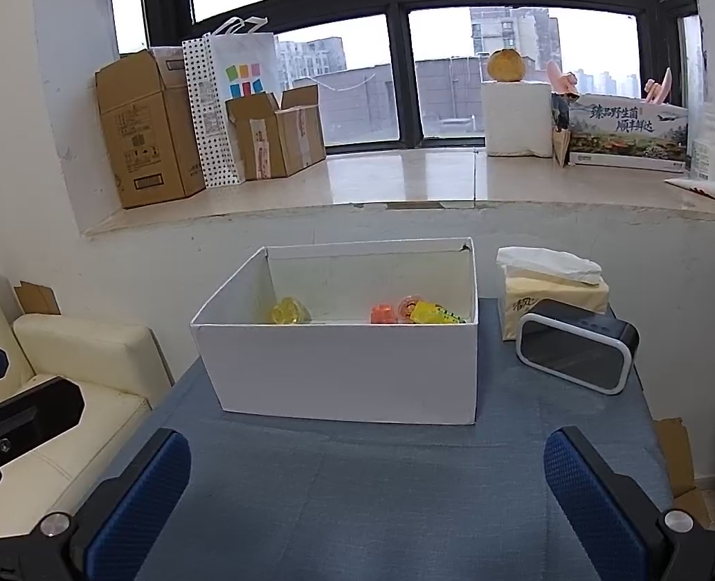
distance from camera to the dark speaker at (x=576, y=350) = 40.7 cm.
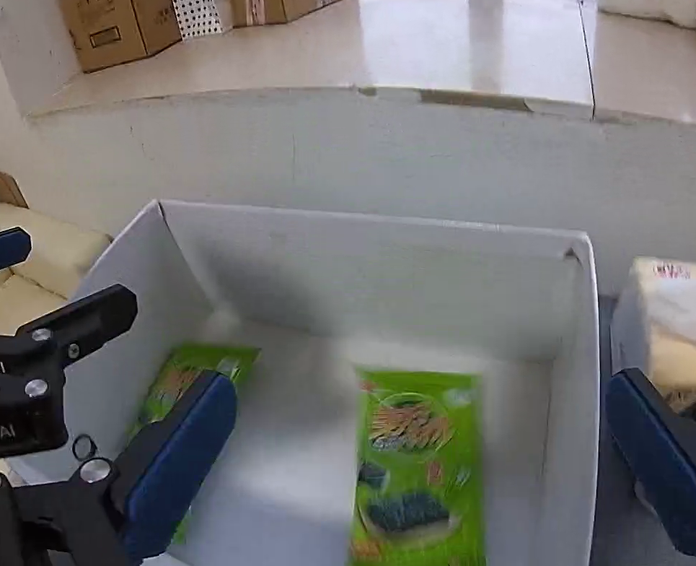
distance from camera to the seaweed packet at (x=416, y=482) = 22.7 cm.
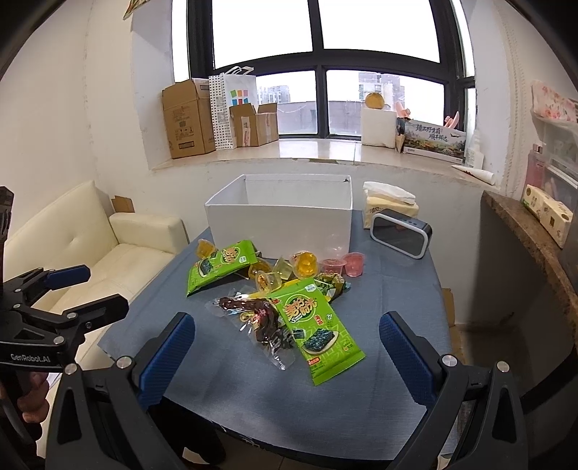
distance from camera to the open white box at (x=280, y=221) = 40.0 cm.
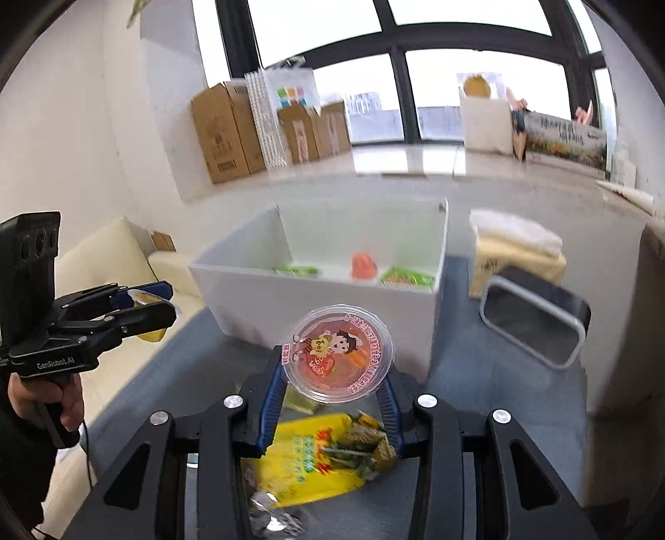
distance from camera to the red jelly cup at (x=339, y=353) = 10.3 cm.
